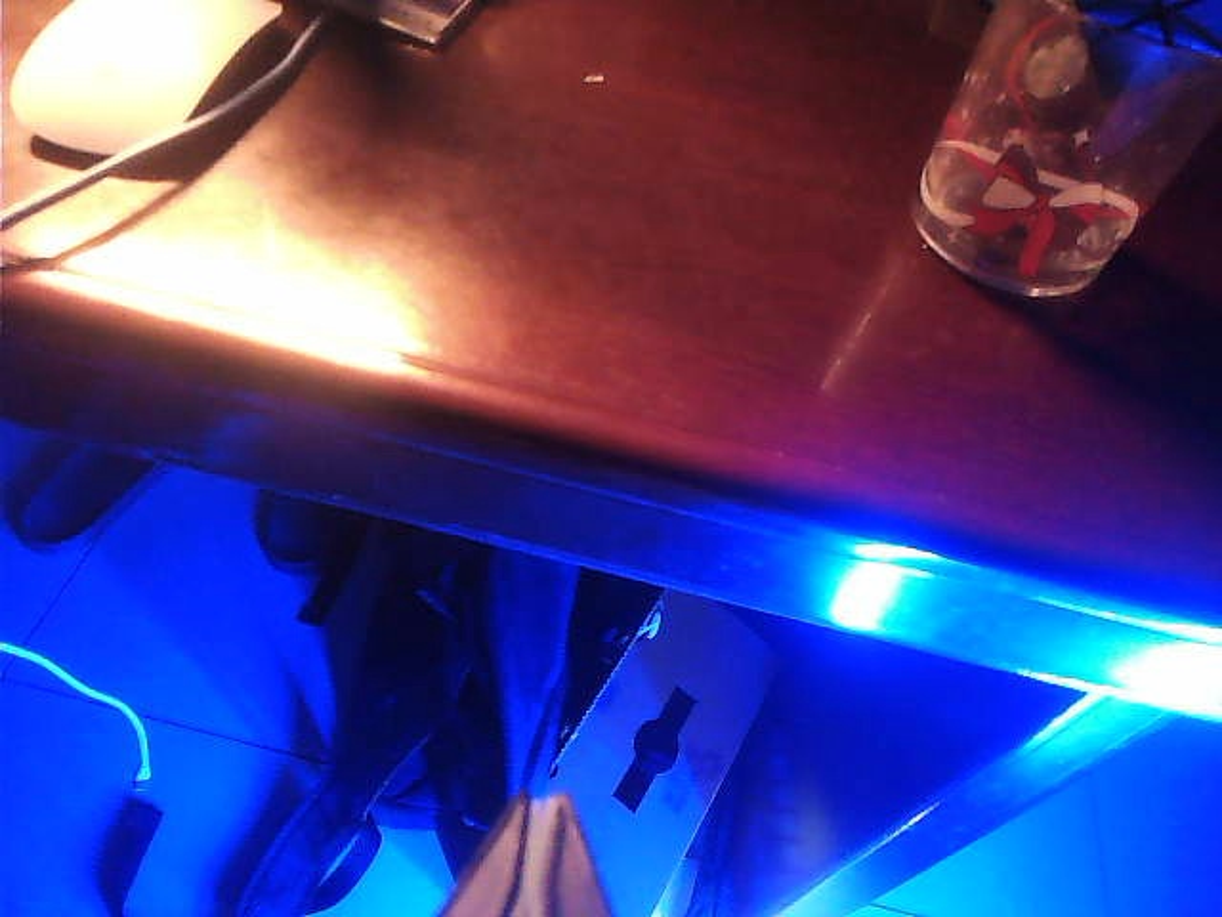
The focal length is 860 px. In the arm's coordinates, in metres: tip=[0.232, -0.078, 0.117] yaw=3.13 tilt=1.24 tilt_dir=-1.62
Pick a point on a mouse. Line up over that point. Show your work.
Mouse: pixel (117, 71)
Going straight down, the gripper lands: below the image
Offset right in the image: about -0.157 m
Offset up in the image: about 0.249 m
Image right, in the arm's axes = (cos(yaw), sin(yaw)) = (cos(3.13), sin(3.13)) = (-1.000, 0.012)
Image up, in the arm's axes = (-sin(yaw), cos(yaw)) = (-0.012, -1.000)
Move = offset right * image right + offset up * image up = -0.157 * (-1.000, 0.012) + 0.249 * (-0.012, -1.000) = (0.154, -0.251) m
New position = tip + move = (0.232, -0.078) + (0.154, -0.251) = (0.386, -0.329) m
Distance to move = sqrt(0.154^2 + (-0.251)^2) = 0.294 m
Lined up already (within 0.02 m)? 0.294 >= 0.02, so no
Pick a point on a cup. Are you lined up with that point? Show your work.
Cup: pixel (1079, 109)
Going straight down, the gripper lands: below the image
Offset right in the image: about 0.143 m
Offset up in the image: about 0.216 m
Image right, in the arm's axes = (cos(yaw), sin(yaw)) = (cos(3.13), sin(3.13)) = (-1.000, 0.012)
Image up, in the arm's axes = (-sin(yaw), cos(yaw)) = (-0.012, -1.000)
Move = offset right * image right + offset up * image up = 0.143 * (-1.000, 0.012) + 0.216 * (-0.012, -1.000) = (-0.146, -0.214) m
New position = tip + move = (0.232, -0.078) + (-0.146, -0.214) = (0.086, -0.292) m
Distance to move = sqrt((-0.146)^2 + (-0.214)^2) = 0.259 m
Lined up (within 0.02 m)? 0.259 >= 0.02, so no
